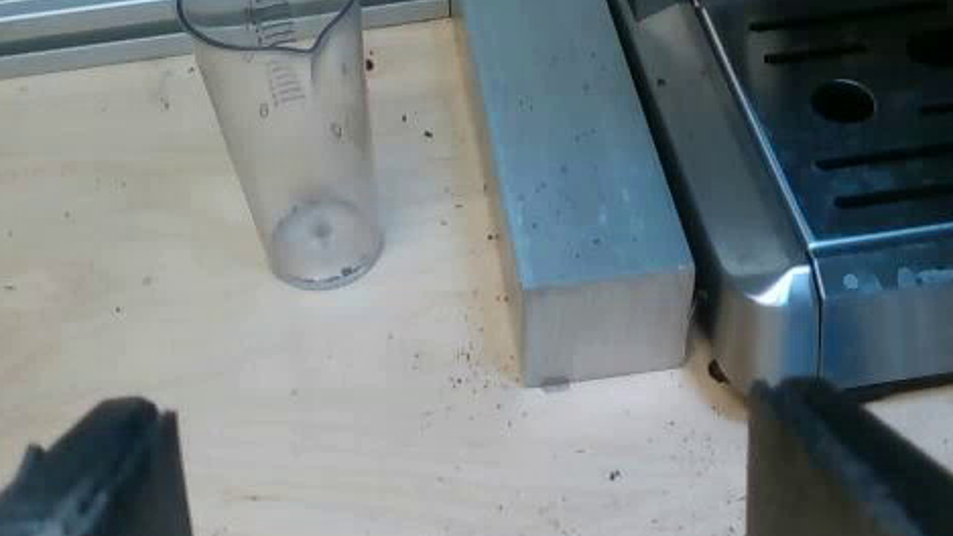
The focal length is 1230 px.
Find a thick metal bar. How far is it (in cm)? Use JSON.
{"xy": [596, 252], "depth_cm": 35.3}
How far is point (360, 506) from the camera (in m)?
0.361
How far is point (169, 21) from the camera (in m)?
0.496
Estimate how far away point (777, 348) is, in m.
0.346
